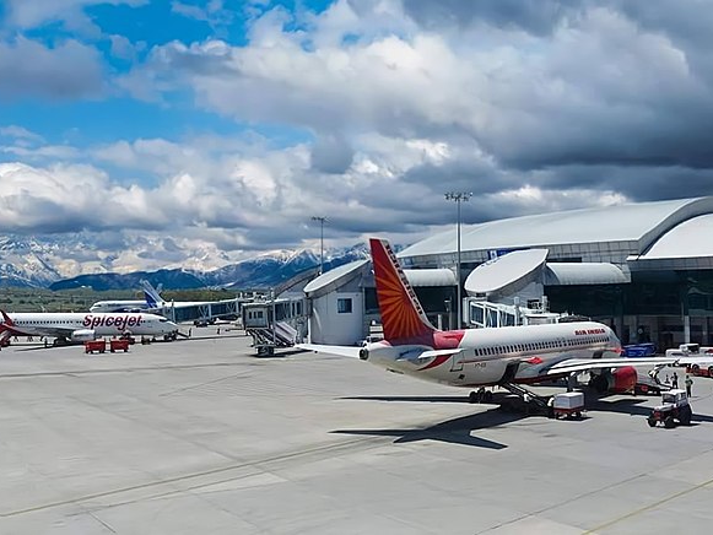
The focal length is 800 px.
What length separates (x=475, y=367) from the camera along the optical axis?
4102 cm

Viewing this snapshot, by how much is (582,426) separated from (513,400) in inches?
216

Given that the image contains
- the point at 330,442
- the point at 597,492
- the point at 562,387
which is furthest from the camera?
the point at 562,387

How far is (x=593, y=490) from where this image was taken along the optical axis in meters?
25.6

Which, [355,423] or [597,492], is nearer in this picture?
[597,492]

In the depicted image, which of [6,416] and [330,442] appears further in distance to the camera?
[6,416]

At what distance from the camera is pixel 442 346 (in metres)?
39.7

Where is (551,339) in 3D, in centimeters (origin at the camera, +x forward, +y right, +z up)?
(4739, 1172, -432)

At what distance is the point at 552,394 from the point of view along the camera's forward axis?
165 ft

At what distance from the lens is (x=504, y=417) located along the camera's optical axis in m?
40.9

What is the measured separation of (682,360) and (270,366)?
3914 cm

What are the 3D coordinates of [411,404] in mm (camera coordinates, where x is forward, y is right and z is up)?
(45642, 3172, -7840)

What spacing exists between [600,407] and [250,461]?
862 inches

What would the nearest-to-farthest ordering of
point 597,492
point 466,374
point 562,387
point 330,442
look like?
point 597,492 < point 330,442 < point 466,374 < point 562,387

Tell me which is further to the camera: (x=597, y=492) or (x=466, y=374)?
(x=466, y=374)

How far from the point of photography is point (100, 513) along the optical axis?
958 inches

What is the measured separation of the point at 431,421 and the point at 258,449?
394 inches

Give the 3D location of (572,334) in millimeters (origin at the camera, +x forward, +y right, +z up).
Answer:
(49285, 13513, -4190)

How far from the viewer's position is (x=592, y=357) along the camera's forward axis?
5115 centimetres

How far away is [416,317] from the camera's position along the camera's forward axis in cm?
3902

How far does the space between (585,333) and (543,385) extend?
6362 millimetres

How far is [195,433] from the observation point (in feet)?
124

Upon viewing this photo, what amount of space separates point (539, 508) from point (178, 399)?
31.5 meters
